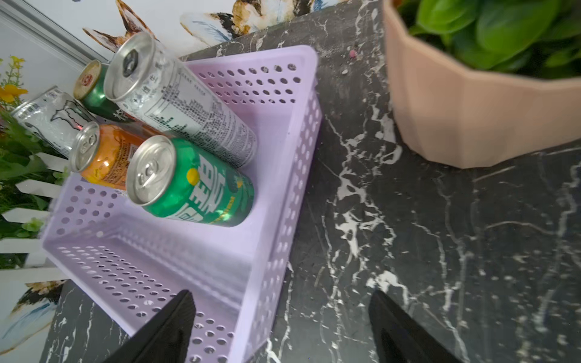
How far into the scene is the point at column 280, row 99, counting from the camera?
I'd estimate 24.7 centimetres.
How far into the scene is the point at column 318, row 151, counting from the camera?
I'd estimate 23.6 centimetres.
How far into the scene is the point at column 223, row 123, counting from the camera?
I'd estimate 21.1 centimetres.
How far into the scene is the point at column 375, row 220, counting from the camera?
I'd estimate 19.3 centimetres.
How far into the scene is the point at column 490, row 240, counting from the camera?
I'd estimate 15.7 centimetres.
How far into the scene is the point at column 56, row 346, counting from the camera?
I'd estimate 34.1 centimetres.
